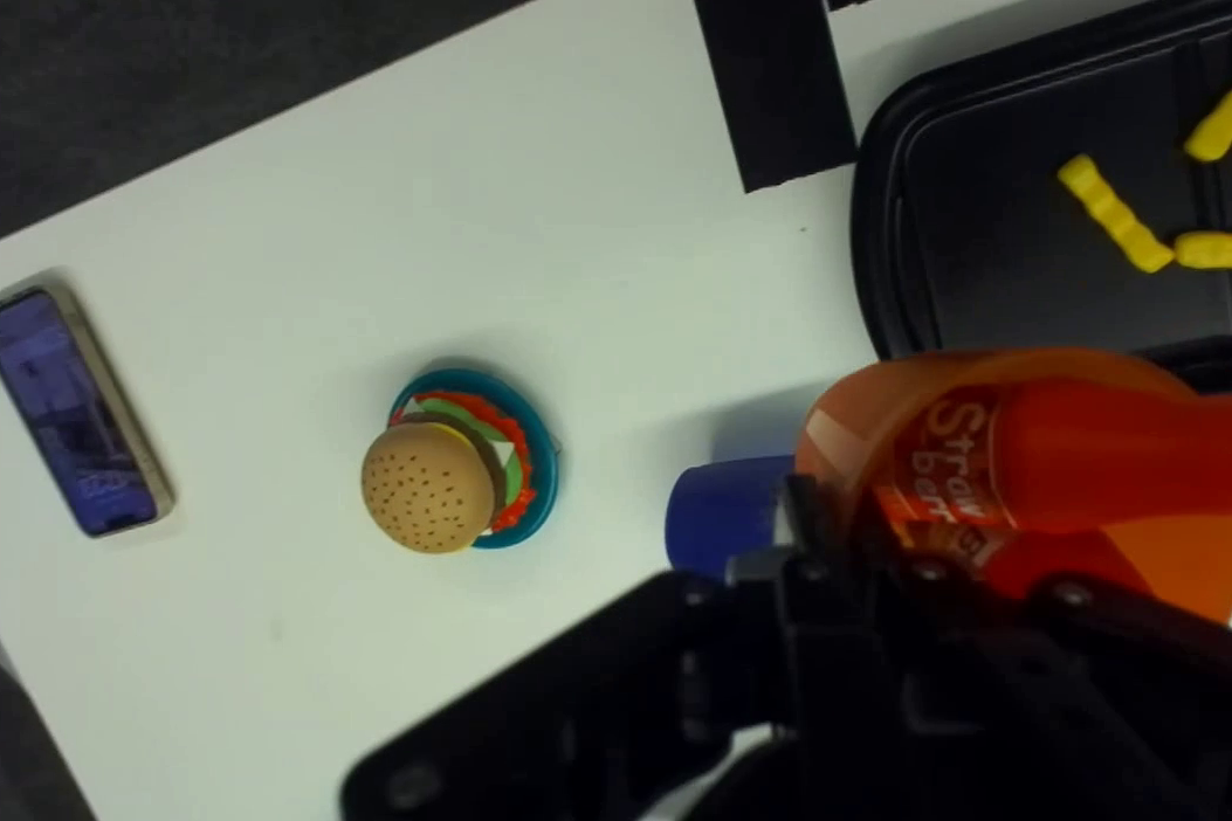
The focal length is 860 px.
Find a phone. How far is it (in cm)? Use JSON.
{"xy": [71, 409], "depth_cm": 50.6}
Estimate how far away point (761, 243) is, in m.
0.372
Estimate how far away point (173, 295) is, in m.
0.471
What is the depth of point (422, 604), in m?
0.493
